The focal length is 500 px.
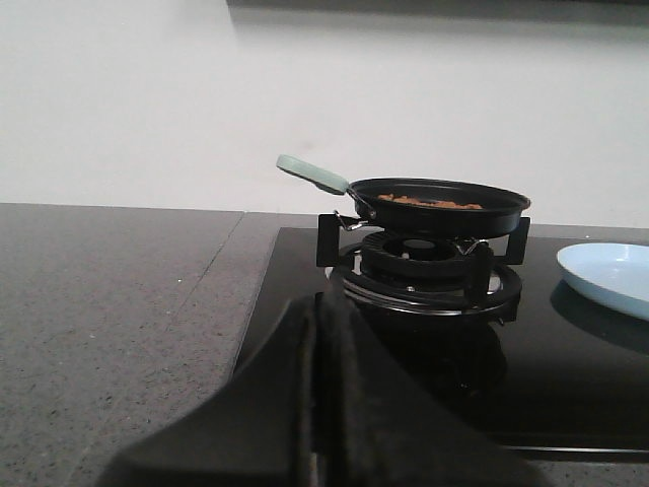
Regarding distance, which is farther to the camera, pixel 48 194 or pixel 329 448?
pixel 48 194

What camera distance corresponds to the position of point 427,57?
0.69m

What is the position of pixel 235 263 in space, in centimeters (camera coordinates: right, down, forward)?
(-9.5, 4.5, 52.5)

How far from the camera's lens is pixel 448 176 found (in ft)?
2.43

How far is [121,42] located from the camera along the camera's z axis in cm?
68.0

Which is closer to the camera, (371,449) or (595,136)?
(371,449)

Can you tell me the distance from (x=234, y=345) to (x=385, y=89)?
468mm

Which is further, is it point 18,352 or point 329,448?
point 18,352

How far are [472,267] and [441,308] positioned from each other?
42mm

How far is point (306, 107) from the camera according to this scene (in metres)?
0.71

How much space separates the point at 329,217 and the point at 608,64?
51.2cm

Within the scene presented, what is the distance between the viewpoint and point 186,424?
6.5 centimetres

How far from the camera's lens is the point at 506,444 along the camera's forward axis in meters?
0.26

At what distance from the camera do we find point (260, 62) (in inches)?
27.18

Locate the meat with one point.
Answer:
(431, 201)

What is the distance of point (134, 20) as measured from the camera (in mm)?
673

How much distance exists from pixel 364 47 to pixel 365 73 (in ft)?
0.11

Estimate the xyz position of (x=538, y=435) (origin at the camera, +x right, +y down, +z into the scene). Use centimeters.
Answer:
(11.5, 11.5, 26.9)
